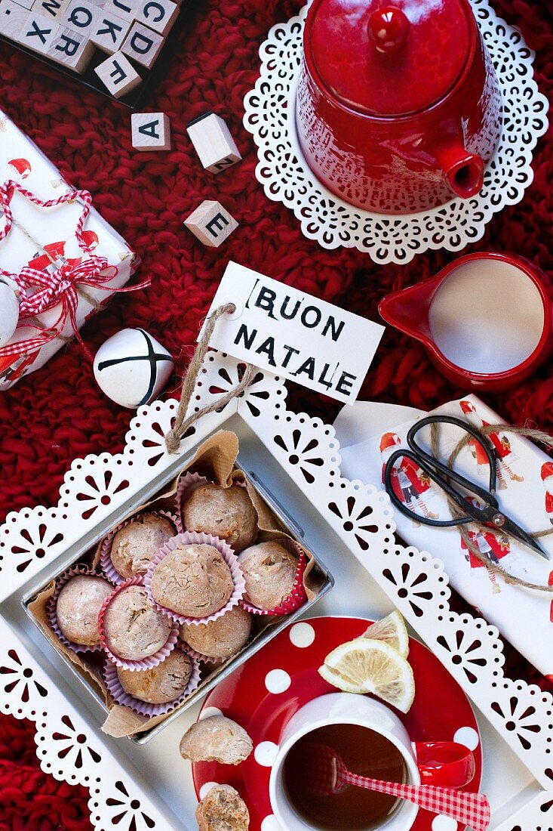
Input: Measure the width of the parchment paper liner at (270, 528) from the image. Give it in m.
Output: 0.097 m
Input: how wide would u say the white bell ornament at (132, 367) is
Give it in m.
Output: 0.042 m
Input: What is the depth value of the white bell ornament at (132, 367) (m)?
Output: 0.670 m
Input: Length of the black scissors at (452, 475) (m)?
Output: 0.102 m
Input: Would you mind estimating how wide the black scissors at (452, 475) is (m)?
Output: 0.058 m
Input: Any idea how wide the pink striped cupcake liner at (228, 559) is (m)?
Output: 0.052 m
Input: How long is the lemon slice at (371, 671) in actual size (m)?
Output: 0.049 m
